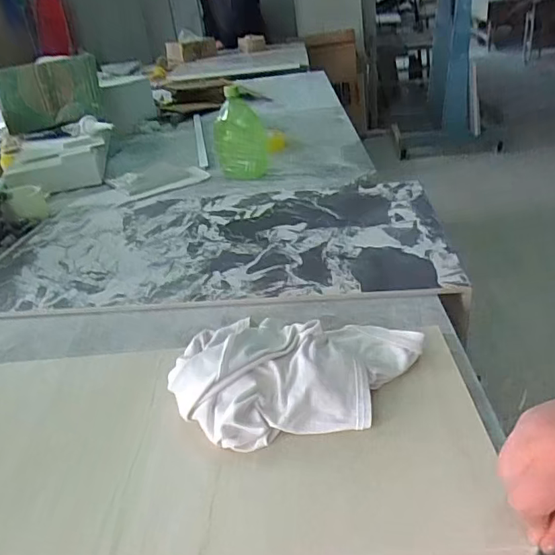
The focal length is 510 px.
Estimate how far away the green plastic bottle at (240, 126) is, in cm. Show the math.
Endpoints: (236, 86), (241, 180)
True span ≈ 20.7 cm
Span in the image = √((241 - 236)² + (180 - 86)²) = 94 px
Distance from the camera = focal length · true span / span in the image = 510 · 20.7 / 94 = 112.3 cm
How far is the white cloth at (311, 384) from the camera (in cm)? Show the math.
Endpoints: (168, 373), (407, 371)
True span ≈ 23.6 cm
Span in the image = √((407 - 168)² + (373 - 371)²) = 239 px
Distance from the camera = focal length · true span / span in the image = 510 · 23.6 / 239 = 50.4 cm
